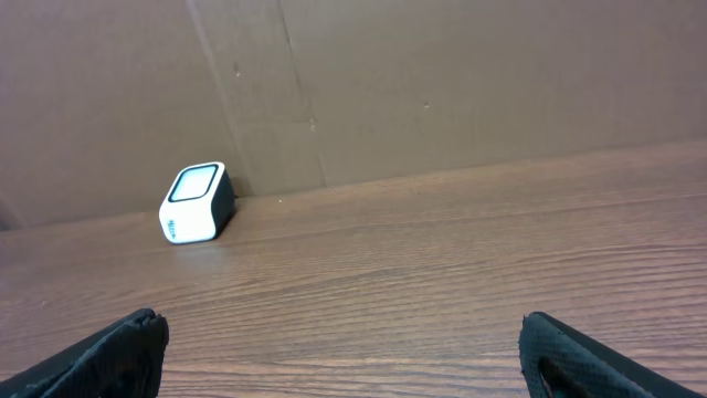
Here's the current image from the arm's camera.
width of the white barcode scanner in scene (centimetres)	11.9
